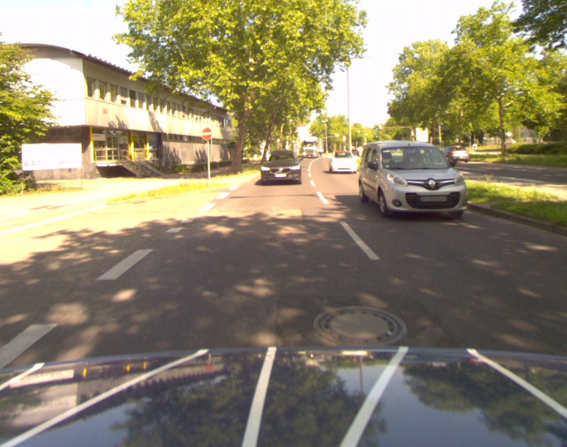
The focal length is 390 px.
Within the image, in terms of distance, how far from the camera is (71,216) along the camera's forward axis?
11425mm

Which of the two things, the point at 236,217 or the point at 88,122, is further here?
the point at 88,122

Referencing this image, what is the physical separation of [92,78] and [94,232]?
22361 mm

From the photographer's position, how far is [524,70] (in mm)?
31234

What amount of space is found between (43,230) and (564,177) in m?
18.0

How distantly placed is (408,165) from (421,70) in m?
52.8

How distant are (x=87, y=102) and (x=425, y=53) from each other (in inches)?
1871

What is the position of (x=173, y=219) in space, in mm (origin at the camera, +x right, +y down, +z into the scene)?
(-2864, -129, 10127)

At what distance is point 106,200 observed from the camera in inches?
590

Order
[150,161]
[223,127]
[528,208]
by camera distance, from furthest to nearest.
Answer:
[223,127] → [150,161] → [528,208]

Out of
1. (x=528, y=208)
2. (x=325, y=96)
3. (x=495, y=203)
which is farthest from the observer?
(x=325, y=96)

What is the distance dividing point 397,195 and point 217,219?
14.7 feet

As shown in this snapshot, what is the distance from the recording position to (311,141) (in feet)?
229

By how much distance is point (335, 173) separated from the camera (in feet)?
71.5

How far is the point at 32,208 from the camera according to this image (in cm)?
1368

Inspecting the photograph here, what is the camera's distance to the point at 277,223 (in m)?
9.33

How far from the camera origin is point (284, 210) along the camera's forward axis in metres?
11.0

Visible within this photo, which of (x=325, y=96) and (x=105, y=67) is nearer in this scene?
(x=105, y=67)

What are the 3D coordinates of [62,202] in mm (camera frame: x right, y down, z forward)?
(-8575, -827, 14911)

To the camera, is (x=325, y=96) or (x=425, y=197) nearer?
(x=425, y=197)

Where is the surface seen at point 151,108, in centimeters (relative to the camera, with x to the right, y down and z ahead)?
(-1269, -1100, 3554)

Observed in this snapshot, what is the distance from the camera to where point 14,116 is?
16417mm

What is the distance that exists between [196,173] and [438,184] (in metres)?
26.0
